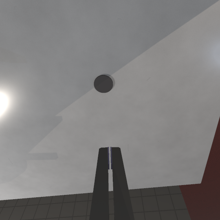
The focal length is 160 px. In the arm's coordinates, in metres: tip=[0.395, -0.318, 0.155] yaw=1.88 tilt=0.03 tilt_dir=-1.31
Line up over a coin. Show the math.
Coin: pixel (103, 83)
Going straight down, the gripper lands at: (110, 84)
Error right in the picture ≈ -0.009 m
Error up in the picture ≈ 0.001 m
Picture right, in the arm's axes = (cos(yaw), sin(yaw)) = (cos(1.88), sin(1.88)) = (-0.304, 0.953)
Picture up, in the arm's axes = (-sin(yaw), cos(yaw)) = (-0.953, -0.304)
Move = error right × picture right + error up × picture up = -0.009 × (-0.304, 0.953) + 0.001 × (-0.953, -0.304) = (0.002, -0.009) m
Target = tip + move = (0.395, -0.318) + (0.002, -0.009) = (0.397, -0.327) m
Distance to move = √(0.002² + (-0.009)²) = 0.009 m
Already lined up (within 0.02 m)? 0.009 < 0.02, so yes
